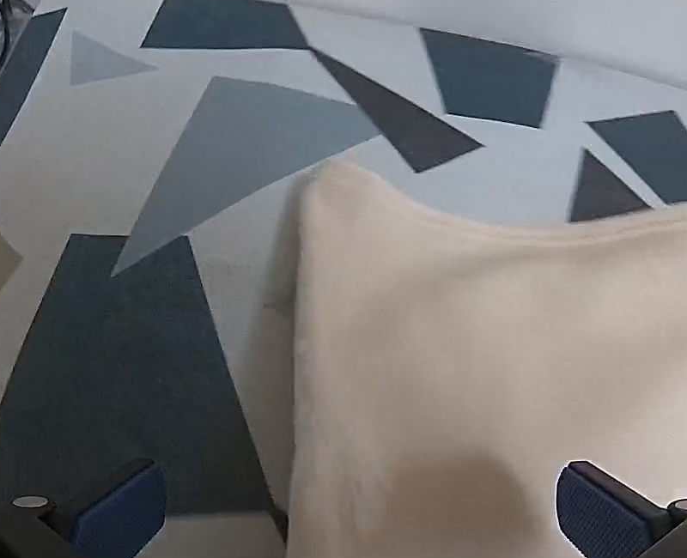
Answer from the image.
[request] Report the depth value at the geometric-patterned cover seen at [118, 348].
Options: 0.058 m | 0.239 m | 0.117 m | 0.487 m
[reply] 0.239 m
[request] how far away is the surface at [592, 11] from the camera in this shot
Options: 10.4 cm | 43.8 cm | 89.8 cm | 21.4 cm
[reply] 43.8 cm
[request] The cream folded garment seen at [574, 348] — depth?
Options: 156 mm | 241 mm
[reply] 241 mm
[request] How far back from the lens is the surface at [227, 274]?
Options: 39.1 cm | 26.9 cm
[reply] 26.9 cm
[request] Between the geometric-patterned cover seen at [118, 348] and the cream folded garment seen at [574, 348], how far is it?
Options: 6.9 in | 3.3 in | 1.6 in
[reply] 6.9 in
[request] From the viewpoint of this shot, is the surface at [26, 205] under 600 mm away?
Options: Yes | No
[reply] Yes
